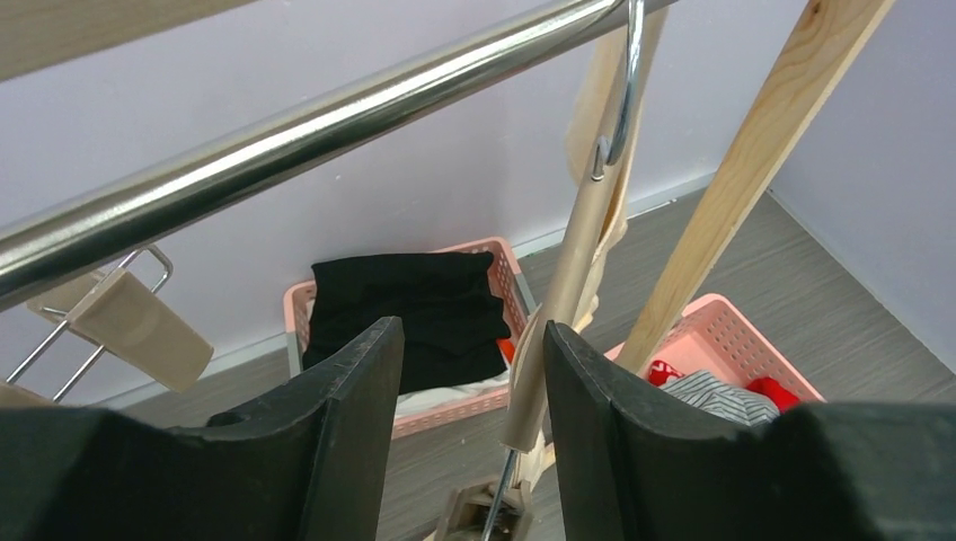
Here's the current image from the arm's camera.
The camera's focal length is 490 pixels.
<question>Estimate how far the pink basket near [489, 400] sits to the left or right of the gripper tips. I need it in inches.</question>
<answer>0.7 inches right or so.</answer>
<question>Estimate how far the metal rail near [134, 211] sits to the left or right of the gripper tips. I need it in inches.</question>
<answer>1.8 inches left or so.</answer>
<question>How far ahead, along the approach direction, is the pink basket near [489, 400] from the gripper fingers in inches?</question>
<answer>Approx. 6.8 inches.</answer>
